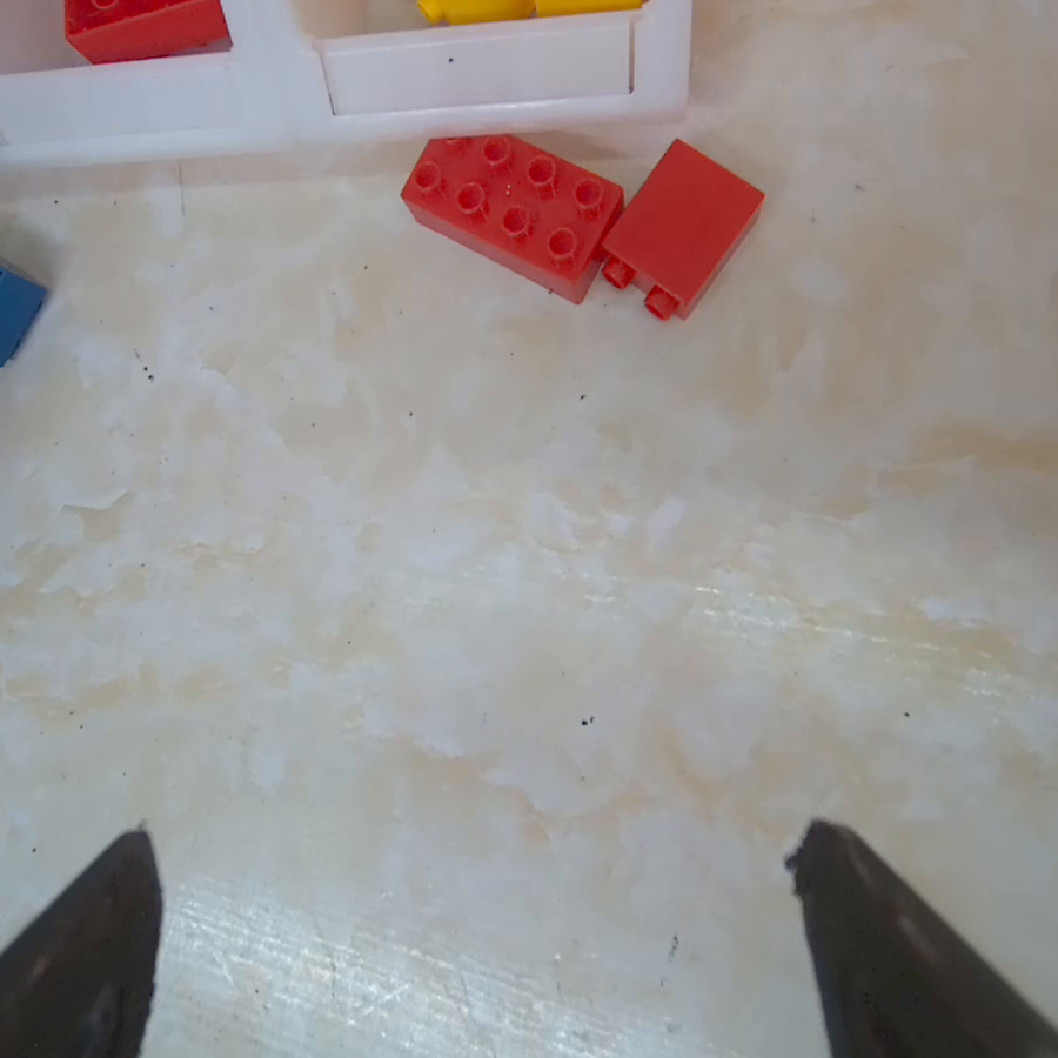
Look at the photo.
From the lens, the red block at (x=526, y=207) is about 9in away.
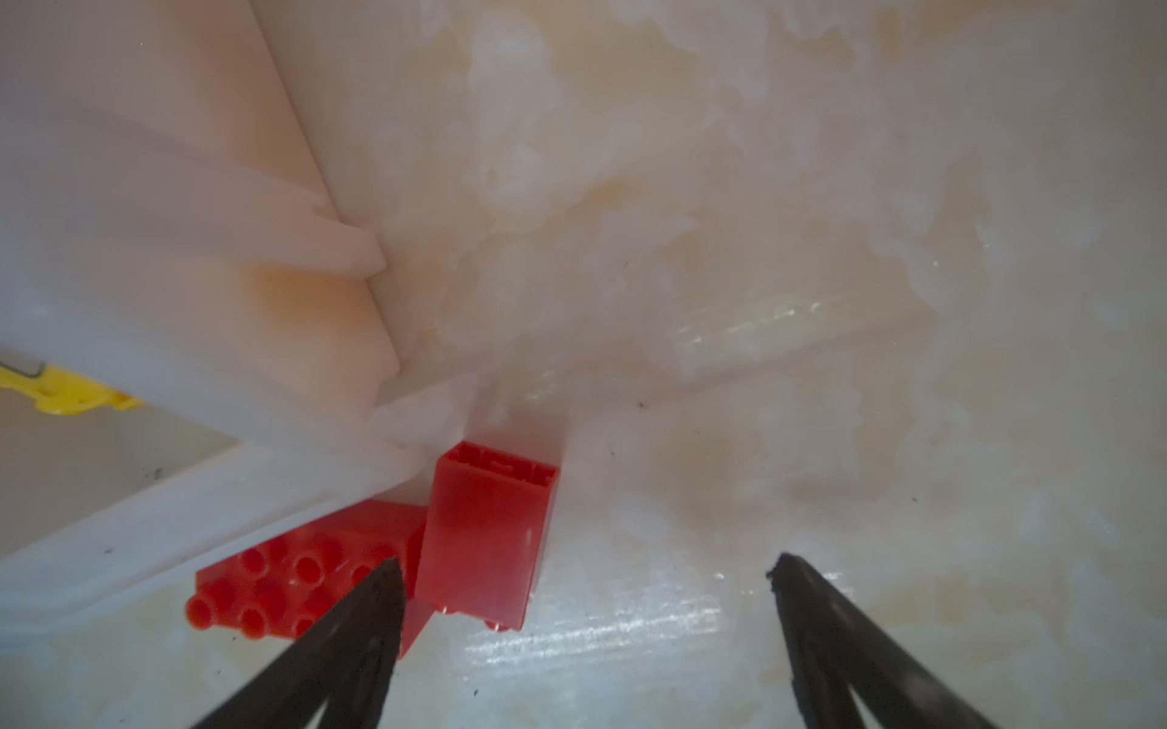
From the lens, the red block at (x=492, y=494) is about 4in away.
